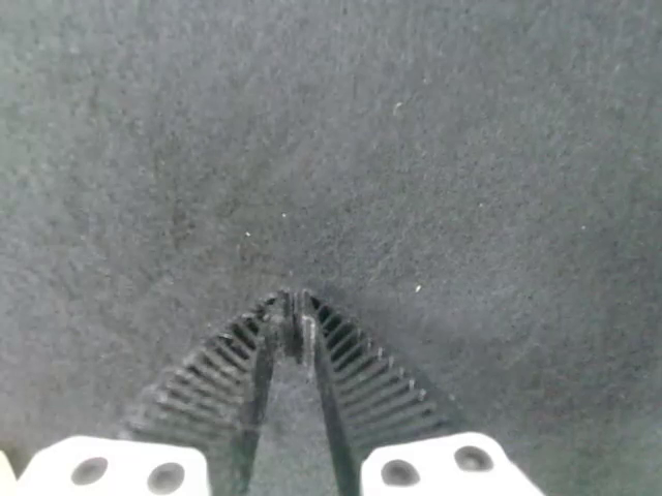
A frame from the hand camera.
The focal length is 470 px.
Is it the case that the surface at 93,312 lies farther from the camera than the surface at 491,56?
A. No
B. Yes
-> B. Yes
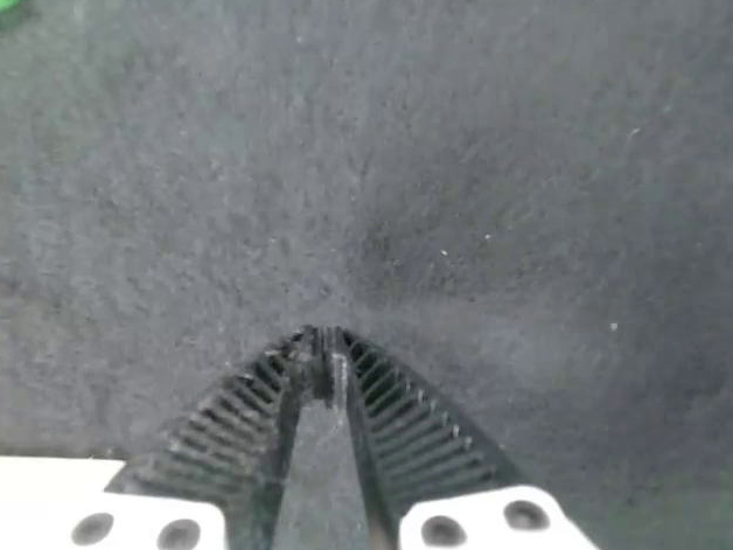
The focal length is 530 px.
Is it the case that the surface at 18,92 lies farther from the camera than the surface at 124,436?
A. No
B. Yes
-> A. No
